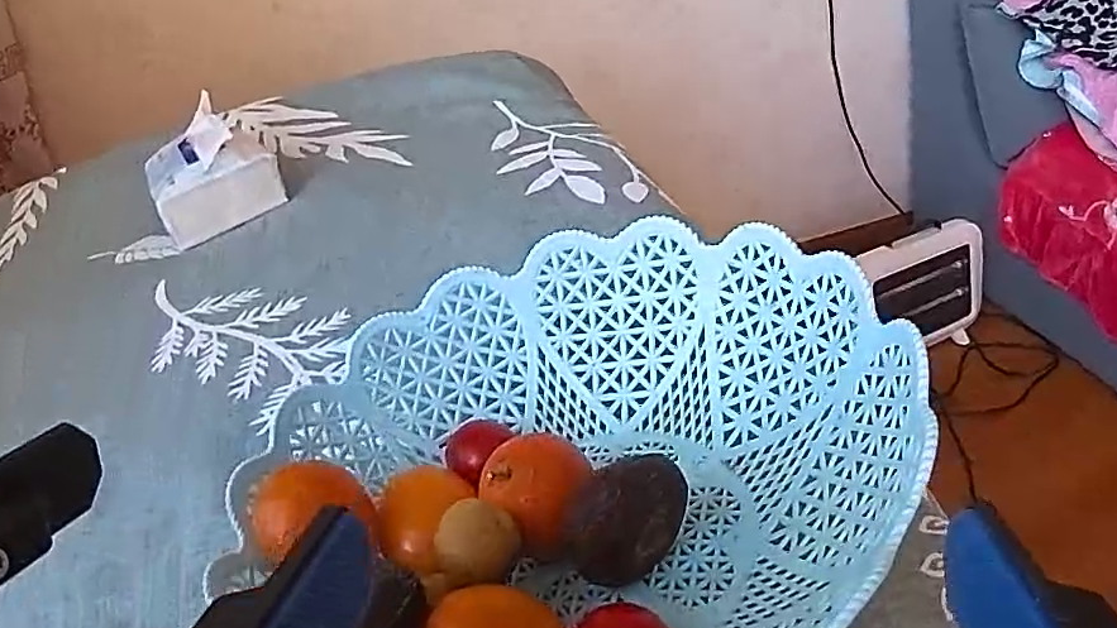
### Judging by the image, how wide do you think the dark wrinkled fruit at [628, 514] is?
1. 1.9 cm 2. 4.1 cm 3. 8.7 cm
2. 4.1 cm

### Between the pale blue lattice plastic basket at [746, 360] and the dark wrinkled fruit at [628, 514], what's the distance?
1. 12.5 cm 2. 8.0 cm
2. 8.0 cm

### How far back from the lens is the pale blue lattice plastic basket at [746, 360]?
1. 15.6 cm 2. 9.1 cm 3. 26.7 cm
3. 26.7 cm

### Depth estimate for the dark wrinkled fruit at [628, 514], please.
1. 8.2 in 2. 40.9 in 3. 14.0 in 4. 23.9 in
1. 8.2 in

